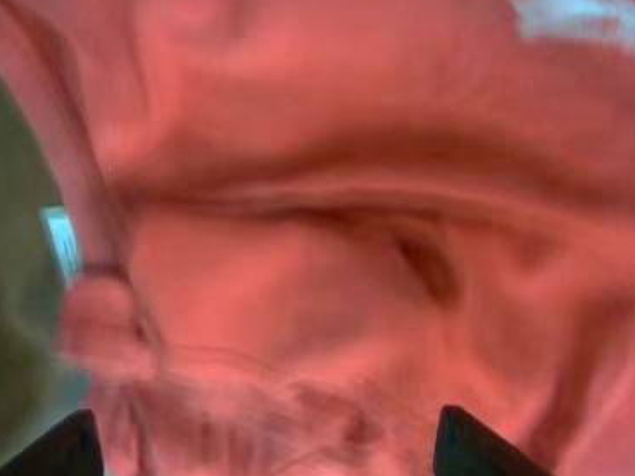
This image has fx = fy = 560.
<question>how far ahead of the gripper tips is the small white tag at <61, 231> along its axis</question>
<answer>Looks like 13.7 cm.</answer>
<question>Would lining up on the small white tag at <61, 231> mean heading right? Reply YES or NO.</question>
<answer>NO</answer>
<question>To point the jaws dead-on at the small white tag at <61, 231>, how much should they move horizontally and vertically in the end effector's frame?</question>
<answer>Move the gripper 8.7 cm left and 2.7 cm down.</answer>
